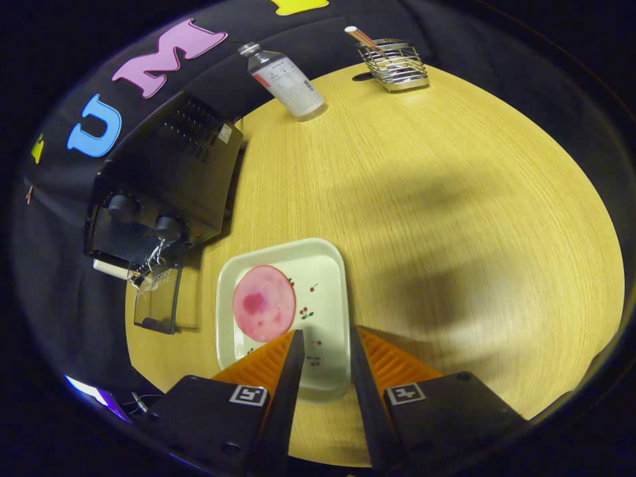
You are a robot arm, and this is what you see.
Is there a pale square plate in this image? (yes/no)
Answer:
yes
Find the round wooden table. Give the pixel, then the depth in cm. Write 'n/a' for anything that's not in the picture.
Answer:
[439, 218], 15 centimetres
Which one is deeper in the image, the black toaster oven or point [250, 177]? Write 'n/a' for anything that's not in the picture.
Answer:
point [250, 177]
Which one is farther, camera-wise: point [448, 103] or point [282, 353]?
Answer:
point [448, 103]
